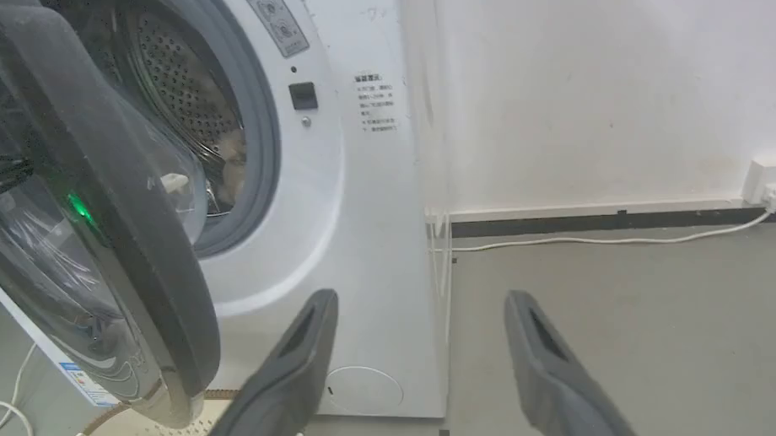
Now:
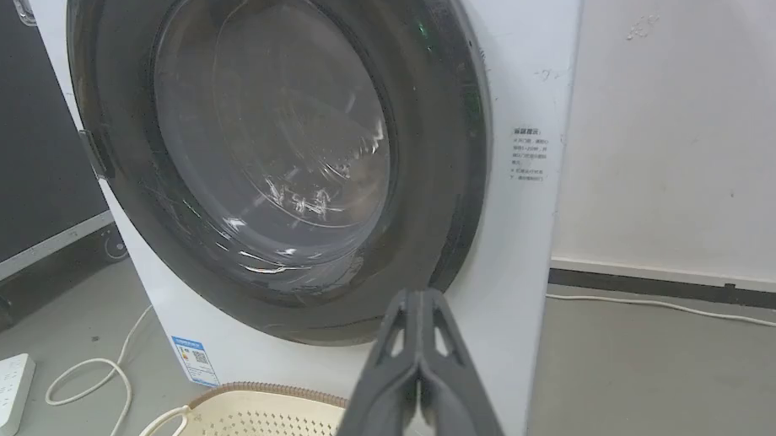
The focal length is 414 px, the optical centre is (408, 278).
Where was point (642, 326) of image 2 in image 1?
[549, 264]
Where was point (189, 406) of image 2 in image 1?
[84, 434]
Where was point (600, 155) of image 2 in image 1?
[485, 102]
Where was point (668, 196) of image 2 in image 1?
[554, 134]
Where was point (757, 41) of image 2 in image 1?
out of view
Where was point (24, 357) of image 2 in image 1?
out of view
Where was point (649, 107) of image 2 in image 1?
[522, 47]
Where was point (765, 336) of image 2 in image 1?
[658, 253]
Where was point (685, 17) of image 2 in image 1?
out of view
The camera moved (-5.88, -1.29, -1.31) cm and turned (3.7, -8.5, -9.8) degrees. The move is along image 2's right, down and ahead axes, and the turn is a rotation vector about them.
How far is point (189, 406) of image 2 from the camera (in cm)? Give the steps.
Match in image 1: (84, 434)
Lens distortion: too large to triangulate
Estimated depth: about 56.3 cm
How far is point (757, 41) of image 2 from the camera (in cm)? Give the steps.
Match in image 1: out of view, so can't triangulate
Estimated depth: about 66.9 cm
